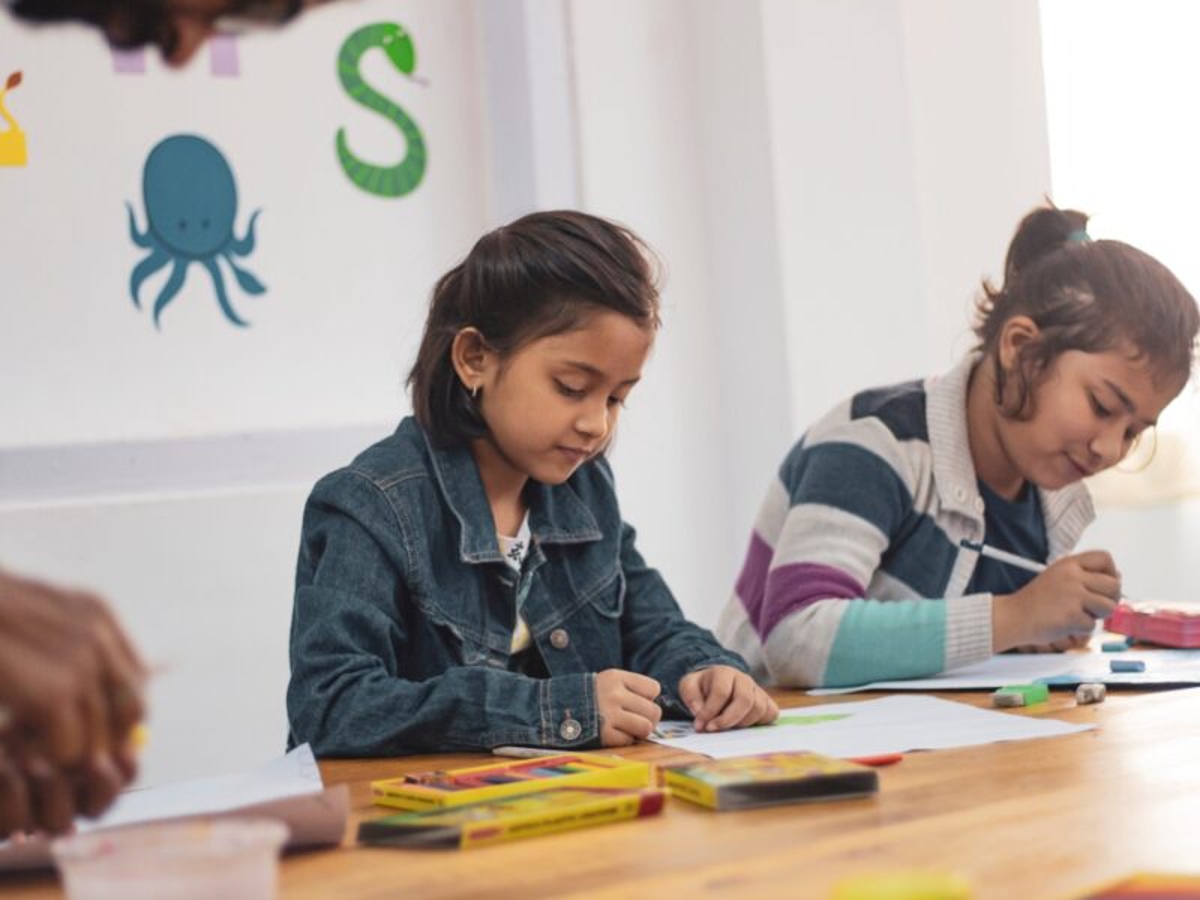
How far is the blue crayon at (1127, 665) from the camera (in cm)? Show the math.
Edges: (1109, 666), (1146, 666)
True size: about 2.4 cm
Apparent size = 1146 - 1109 = 37 px
Focal length: about 2850 px
Distance from the camera = focal length * true size / apparent size = 2850 * 2.4 / 37 = 184.9 cm
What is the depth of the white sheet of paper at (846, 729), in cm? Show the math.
Edges: (656, 740), (1088, 727)
True size: about 24.6 cm
Apparent size = sqrt((1088 - 656)^2 + (740 - 727)^2) = 432 px
Distance from the camera = focal length * true size / apparent size = 2850 * 24.6 / 432 = 162.3 cm
